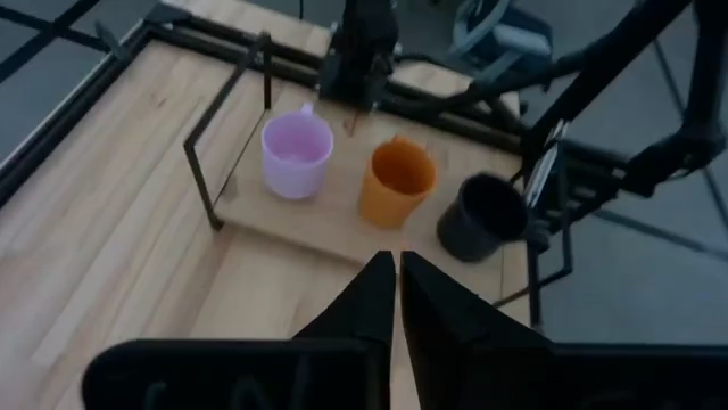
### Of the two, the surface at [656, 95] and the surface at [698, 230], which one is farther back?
the surface at [656, 95]

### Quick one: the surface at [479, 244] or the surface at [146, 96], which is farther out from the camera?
the surface at [146, 96]

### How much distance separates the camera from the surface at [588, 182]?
around 0.791m

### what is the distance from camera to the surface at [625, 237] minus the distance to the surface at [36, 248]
around 1.543m

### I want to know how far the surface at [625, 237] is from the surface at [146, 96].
around 2.275m

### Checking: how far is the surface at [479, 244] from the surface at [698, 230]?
around 2.499m

